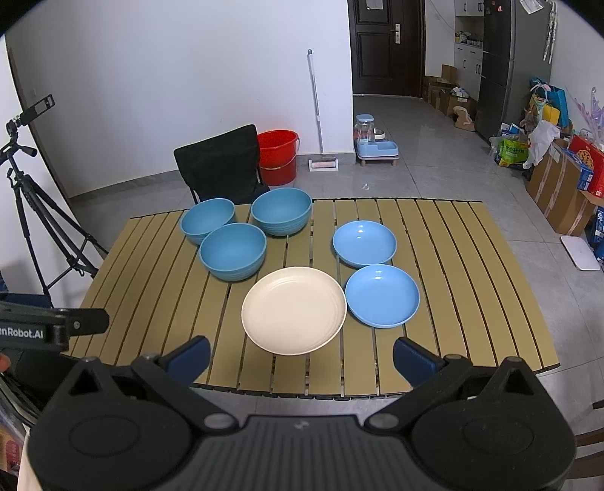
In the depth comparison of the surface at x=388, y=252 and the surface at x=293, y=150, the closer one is the surface at x=388, y=252.
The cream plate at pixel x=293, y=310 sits 52.3 cm from the camera.
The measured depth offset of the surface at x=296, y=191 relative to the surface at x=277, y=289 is 12.6 cm.
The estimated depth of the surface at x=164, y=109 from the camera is 156.8 cm.
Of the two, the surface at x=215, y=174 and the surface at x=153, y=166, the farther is the surface at x=153, y=166.
